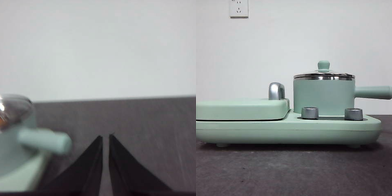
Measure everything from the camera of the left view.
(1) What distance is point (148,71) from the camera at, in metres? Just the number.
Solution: 0.687
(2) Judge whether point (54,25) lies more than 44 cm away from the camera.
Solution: yep
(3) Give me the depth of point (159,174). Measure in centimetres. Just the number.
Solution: 35.8
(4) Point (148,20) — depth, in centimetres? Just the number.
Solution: 62.2
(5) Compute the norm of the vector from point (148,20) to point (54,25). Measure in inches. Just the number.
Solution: 12.8
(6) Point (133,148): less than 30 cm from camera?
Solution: nope
